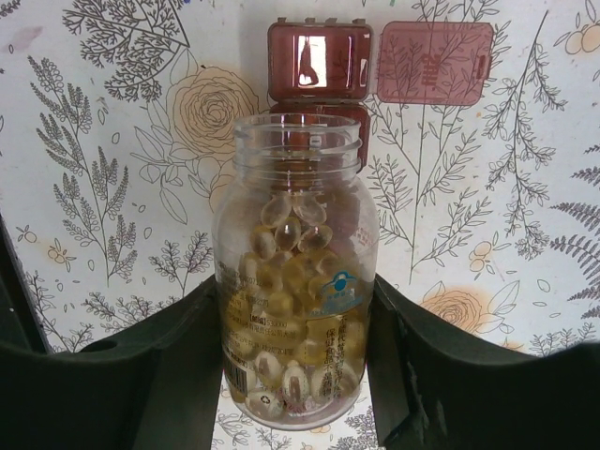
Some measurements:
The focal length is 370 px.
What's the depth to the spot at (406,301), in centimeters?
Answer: around 10.6 centimeters
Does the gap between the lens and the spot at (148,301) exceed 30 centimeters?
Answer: no
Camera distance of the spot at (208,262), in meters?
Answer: around 0.193 meters
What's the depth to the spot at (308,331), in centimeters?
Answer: around 10.2 centimeters
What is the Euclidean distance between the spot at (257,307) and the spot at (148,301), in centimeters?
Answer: around 12.5 centimeters
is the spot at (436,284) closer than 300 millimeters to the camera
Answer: yes
